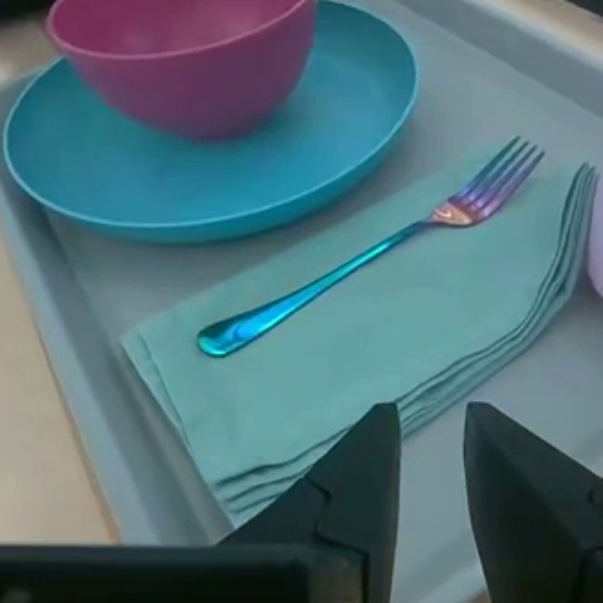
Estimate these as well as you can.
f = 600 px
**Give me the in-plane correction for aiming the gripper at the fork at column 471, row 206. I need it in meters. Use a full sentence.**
To line the gripper up with the fork at column 471, row 206, it should move 0.042 meters to the right and 0.001 meters up.

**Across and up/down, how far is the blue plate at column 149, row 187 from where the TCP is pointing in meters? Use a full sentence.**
To point right at the blue plate at column 149, row 187, I need to shift 0.146 meters to the left and 0.007 meters up.

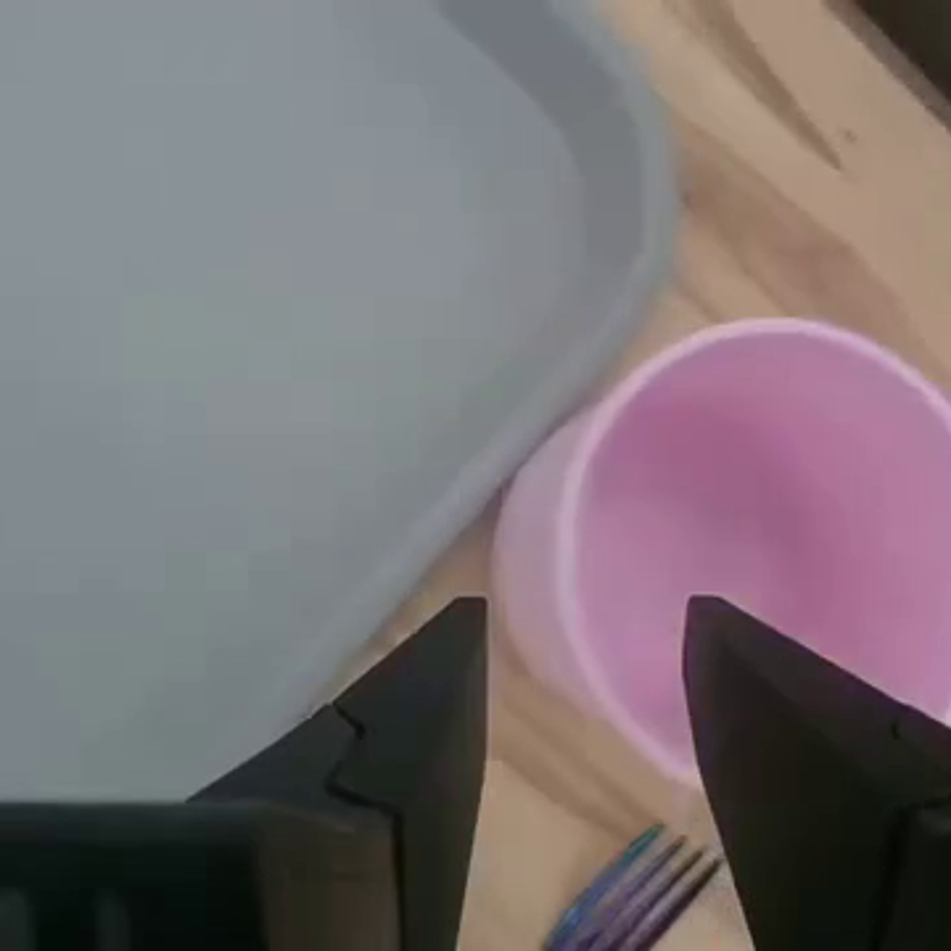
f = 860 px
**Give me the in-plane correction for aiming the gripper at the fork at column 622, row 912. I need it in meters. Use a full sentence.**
To line the gripper up with the fork at column 622, row 912, it should move 0.020 meters to the right and 0.132 meters down.

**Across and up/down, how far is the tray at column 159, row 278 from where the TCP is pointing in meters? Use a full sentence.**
To point right at the tray at column 159, row 278, I need to shift 0.101 meters to the left and 0.027 meters up.

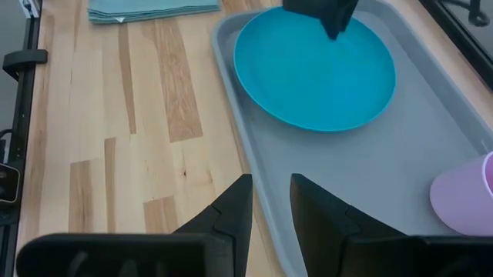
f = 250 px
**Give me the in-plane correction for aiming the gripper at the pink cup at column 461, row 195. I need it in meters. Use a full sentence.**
To line the gripper up with the pink cup at column 461, row 195, it should move 0.230 meters to the right and 0.101 meters down.

